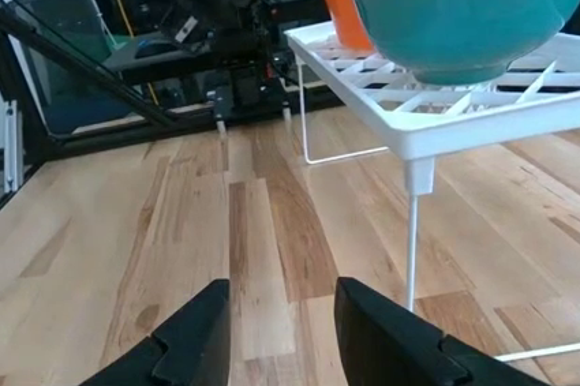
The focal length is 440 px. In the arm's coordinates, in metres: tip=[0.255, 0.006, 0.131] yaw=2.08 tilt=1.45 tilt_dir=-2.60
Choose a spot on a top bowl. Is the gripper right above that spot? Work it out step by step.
Top bowl: pixel (453, 27)
Where the gripper would land: below the picture
Gap right in the picture ≈ 0.092 m
Gap up in the picture ≈ 0.130 m
Picture right, in the arm's axes = (cos(yaw), sin(yaw)) = (cos(2.08), sin(2.08)) = (-0.487, 0.873)
Picture up, in the arm's axes = (-sin(yaw), cos(yaw)) = (-0.873, -0.487)
Move = gap right × picture right + gap up × picture up = 0.092 × (-0.487, 0.873) + 0.130 × (-0.873, -0.487) = (-0.158, 0.017) m
Target = tip + move = (0.255, 0.006) + (-0.158, 0.017) = (0.097, 0.023) m
Distance to move = √((-0.158)² + 0.017²) = 0.159 m
Lined up (within 0.02 m)? 0.159 ≥ 0.02, so no
